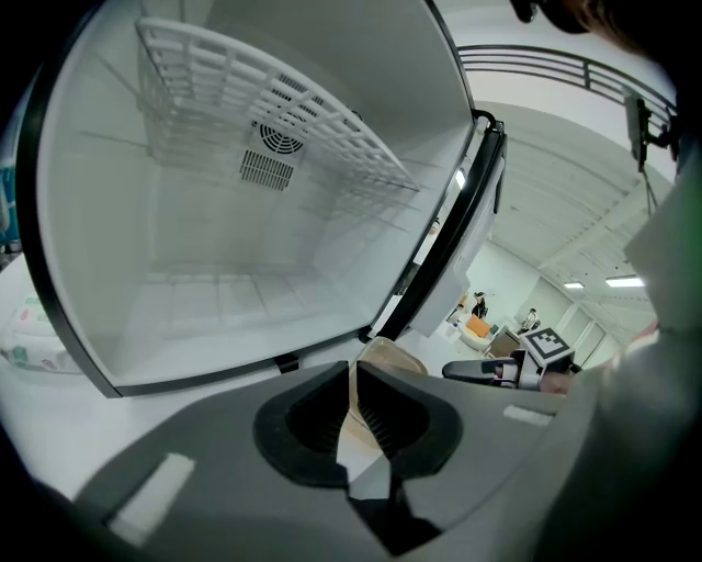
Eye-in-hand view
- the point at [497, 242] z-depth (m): 3.579
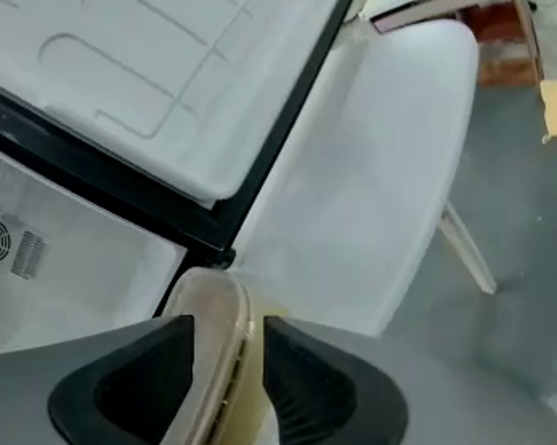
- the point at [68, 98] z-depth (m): 0.116
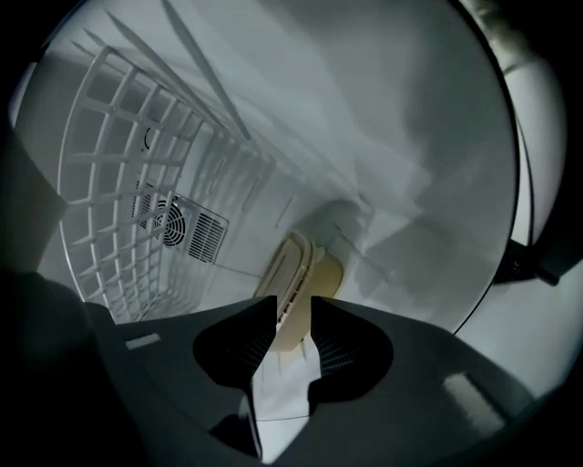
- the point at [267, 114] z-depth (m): 0.070
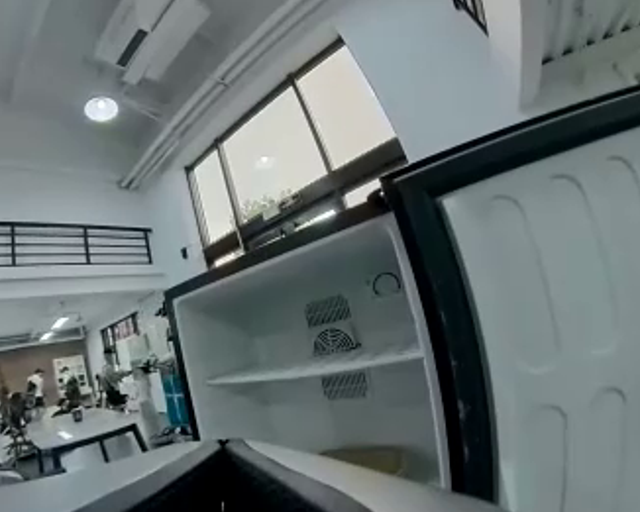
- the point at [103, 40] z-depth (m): 2.796
